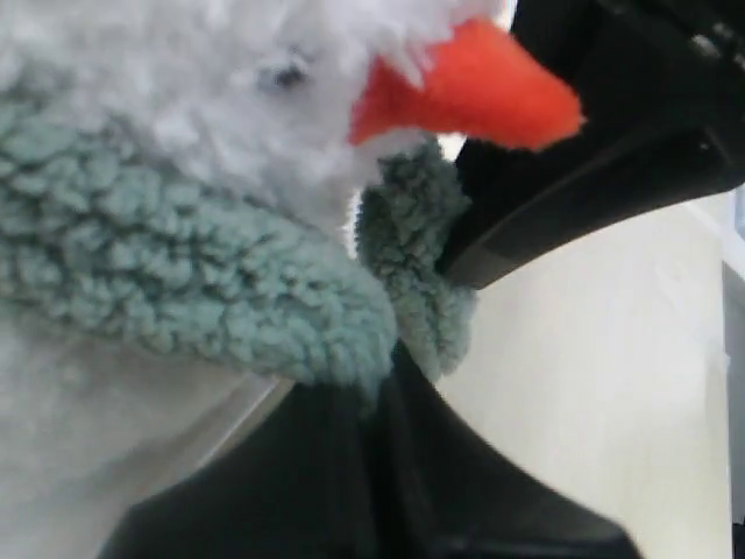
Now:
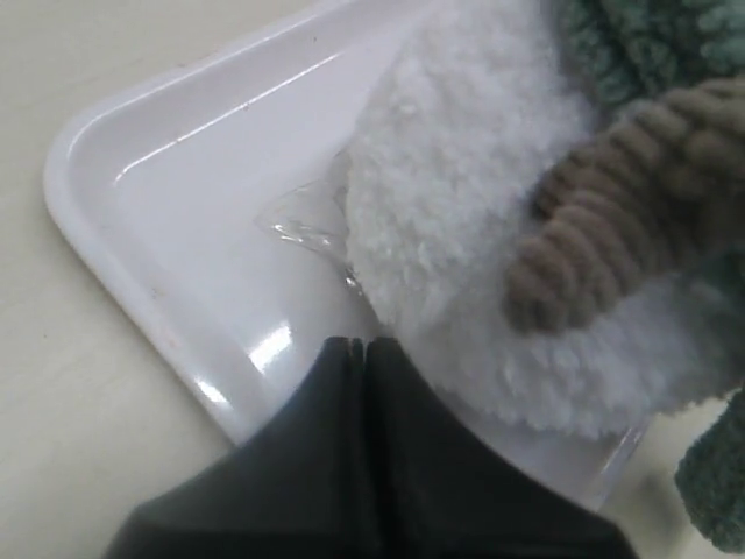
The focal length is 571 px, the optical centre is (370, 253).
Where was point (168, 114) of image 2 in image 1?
out of view
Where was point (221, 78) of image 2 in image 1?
out of view
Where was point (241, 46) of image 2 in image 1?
out of view
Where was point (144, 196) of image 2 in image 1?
out of view
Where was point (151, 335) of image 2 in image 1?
out of view
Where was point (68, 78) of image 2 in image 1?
out of view
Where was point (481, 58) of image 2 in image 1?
out of view
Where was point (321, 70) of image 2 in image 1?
out of view
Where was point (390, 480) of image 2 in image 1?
on the gripper
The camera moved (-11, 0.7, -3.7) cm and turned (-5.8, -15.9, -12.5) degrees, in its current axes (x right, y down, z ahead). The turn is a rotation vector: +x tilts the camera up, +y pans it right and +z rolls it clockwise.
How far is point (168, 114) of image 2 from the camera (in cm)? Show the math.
In image 1: out of view, so can't triangulate
Estimated depth ≈ 19.5 cm
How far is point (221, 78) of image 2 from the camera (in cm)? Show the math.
In image 1: out of view, so can't triangulate
Estimated depth ≈ 20.7 cm
